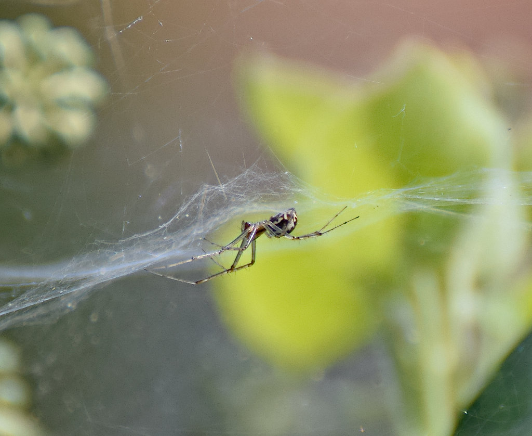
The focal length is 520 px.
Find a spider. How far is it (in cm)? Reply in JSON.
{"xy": [250, 238], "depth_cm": 5.1}
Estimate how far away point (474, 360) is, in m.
0.050
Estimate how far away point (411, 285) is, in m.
0.051
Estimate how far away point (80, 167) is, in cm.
6.3
